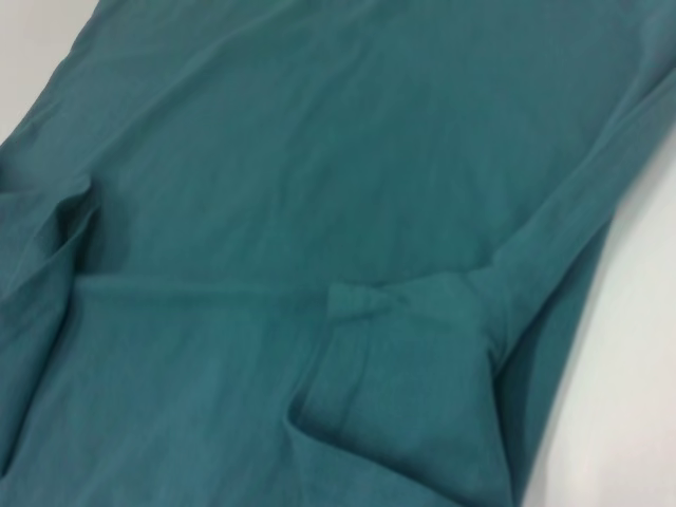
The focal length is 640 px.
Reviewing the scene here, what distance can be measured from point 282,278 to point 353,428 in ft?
0.310

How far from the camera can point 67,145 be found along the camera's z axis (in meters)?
0.481

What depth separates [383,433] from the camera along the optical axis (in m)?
0.264

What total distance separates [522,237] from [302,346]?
0.114m

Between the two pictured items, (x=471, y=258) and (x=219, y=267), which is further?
(x=219, y=267)

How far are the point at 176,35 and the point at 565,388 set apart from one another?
0.404 m

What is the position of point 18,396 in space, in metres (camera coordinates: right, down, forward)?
(-0.177, 0.076, 0.351)

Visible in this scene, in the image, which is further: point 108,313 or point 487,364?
point 108,313

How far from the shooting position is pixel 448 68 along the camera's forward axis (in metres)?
0.372

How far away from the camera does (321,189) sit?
0.359 meters

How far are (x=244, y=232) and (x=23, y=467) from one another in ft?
0.544

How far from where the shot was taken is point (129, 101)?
0.482m

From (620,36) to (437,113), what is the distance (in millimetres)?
99

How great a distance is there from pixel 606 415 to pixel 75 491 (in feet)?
0.800

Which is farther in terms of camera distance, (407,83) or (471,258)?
(407,83)

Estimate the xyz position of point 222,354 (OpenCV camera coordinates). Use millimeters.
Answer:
(-61, 49, 322)

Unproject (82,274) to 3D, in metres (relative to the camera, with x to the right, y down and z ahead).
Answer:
(-0.157, 0.011, 0.388)

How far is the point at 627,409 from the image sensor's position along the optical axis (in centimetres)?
23.9

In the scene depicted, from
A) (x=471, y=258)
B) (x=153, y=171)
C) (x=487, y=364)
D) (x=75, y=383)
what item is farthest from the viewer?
(x=153, y=171)

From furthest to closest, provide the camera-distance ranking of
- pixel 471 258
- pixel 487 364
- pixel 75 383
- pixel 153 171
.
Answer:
pixel 153 171
pixel 75 383
pixel 471 258
pixel 487 364

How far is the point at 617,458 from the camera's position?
23.2cm

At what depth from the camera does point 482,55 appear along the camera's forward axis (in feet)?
1.205

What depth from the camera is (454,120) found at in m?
0.348
